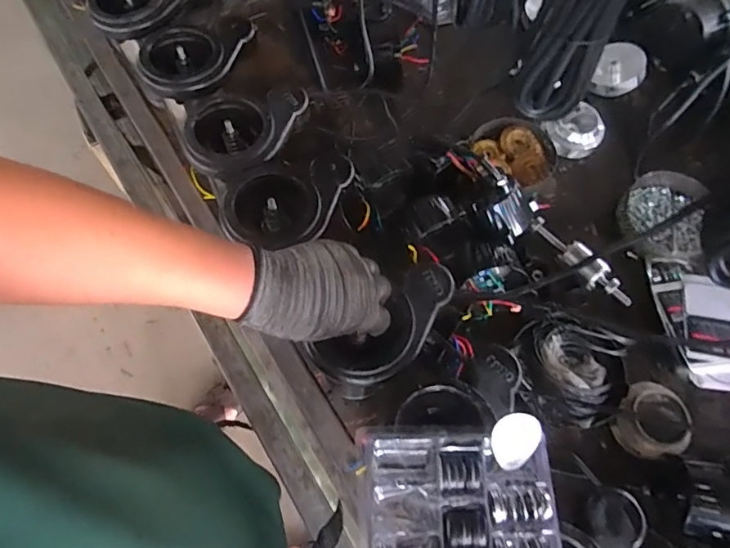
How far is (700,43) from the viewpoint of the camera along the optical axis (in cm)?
87.5

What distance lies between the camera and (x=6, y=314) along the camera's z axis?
4.535 feet

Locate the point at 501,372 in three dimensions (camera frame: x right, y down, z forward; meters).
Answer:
(0.136, 0.098, 0.524)

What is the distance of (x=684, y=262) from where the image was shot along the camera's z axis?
746 mm

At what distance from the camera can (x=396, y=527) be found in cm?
36.8

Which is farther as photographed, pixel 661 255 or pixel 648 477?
pixel 661 255

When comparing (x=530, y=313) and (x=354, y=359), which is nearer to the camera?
(x=354, y=359)

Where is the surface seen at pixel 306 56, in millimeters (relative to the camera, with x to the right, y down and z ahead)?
(-109, -406, 974)

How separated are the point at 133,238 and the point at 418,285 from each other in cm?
29.7

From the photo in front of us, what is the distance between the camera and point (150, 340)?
1576mm

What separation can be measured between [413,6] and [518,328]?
662 millimetres

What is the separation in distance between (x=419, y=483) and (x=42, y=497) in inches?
9.35

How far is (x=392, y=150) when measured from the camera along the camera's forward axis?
0.768 metres

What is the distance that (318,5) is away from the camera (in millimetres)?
930

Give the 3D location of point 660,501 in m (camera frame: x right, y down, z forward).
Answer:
(0.362, 0.279, 0.646)

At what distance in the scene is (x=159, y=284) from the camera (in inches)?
15.55

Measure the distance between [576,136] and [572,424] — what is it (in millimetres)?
458

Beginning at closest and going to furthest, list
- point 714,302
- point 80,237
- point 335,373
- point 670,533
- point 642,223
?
point 80,237 → point 335,373 → point 670,533 → point 714,302 → point 642,223

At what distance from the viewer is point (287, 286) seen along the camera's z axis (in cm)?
44.7

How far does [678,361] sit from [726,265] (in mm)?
364

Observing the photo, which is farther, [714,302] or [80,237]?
[714,302]

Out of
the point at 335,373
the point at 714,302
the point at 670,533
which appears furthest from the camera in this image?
the point at 714,302

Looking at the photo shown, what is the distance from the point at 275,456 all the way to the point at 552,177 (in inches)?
22.79
